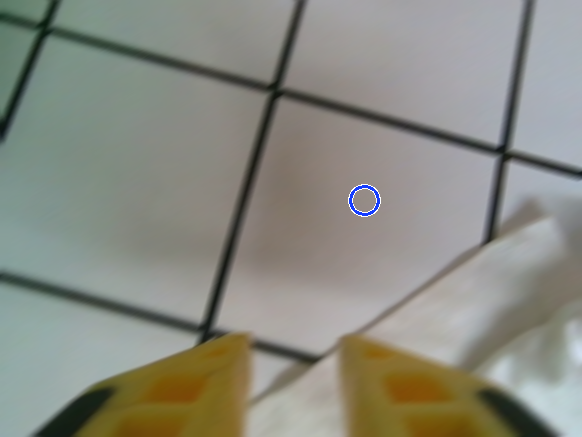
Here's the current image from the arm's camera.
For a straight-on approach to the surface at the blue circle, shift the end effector 1.1 inches right and 0.6 inches up.
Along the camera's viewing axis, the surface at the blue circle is 5.7 inches out.
